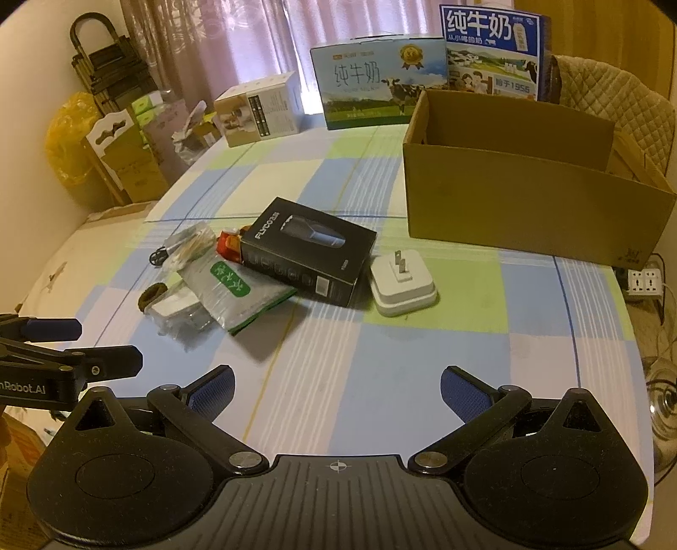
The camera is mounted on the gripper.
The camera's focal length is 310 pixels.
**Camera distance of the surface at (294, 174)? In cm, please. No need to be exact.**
I'd say 54 centimeters.

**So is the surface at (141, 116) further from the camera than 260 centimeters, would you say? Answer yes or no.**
no

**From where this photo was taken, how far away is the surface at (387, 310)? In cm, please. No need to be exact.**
I'd say 31 centimeters.

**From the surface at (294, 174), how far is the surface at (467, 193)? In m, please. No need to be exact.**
roughly 0.34 meters

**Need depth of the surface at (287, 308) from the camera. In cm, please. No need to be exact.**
34 centimeters.

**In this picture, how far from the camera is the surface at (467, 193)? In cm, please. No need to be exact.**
Maybe 31 centimeters.

